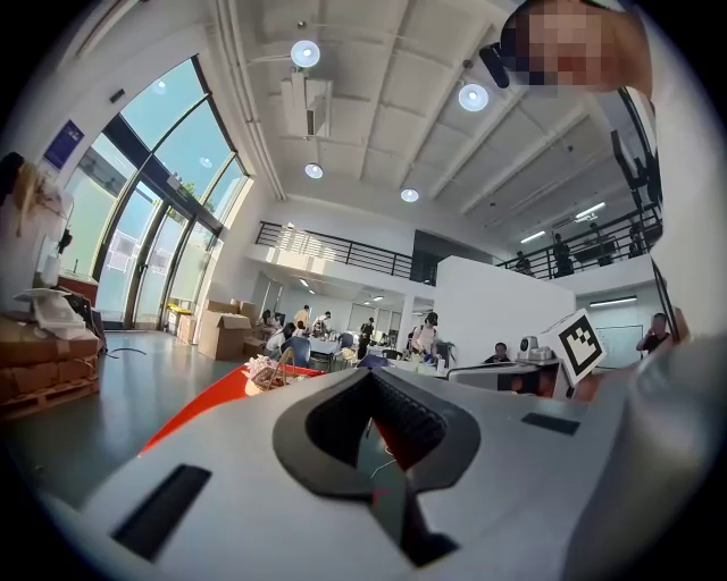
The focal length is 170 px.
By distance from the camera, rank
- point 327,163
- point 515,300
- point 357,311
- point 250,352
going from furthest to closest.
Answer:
point 357,311, point 327,163, point 250,352, point 515,300

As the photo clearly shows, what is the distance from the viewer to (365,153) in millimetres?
4236

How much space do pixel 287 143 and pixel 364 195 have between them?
9.470ft

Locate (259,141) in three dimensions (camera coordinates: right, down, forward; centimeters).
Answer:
(-244.3, -341.2, 286.9)

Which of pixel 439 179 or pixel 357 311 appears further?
pixel 357 311

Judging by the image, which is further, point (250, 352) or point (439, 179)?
point (439, 179)

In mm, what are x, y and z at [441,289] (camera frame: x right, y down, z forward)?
(2292, 47, 4942)

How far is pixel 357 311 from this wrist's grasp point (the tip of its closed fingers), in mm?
7522

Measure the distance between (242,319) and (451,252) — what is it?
267.46 inches

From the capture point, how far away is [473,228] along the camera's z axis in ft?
19.80

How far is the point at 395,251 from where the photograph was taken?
219.00 inches

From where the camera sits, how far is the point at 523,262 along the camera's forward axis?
4.22m

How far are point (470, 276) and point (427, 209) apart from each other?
318.5 centimetres

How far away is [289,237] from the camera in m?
4.96

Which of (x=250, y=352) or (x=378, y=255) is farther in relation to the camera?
(x=378, y=255)

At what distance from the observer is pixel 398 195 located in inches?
219.52

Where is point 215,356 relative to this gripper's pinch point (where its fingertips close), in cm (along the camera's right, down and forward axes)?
(-247.9, 108.0, 208.4)

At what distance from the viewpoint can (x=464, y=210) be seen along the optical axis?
5.67 m

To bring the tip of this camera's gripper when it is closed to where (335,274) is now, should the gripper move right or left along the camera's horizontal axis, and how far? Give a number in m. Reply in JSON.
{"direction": "left", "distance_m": 0.859}

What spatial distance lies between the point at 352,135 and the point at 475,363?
6.31 meters

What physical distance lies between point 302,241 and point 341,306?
3.58 metres

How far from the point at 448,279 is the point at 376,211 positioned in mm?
3111

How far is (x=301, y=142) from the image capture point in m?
3.90

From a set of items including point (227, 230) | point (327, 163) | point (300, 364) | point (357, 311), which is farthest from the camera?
point (357, 311)

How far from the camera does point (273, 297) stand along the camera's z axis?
695.8cm

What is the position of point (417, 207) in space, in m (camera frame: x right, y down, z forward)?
(1.856, -2.906, 5.662)

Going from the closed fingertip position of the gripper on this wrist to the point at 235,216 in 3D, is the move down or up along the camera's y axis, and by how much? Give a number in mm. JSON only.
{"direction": "up", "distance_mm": 1864}
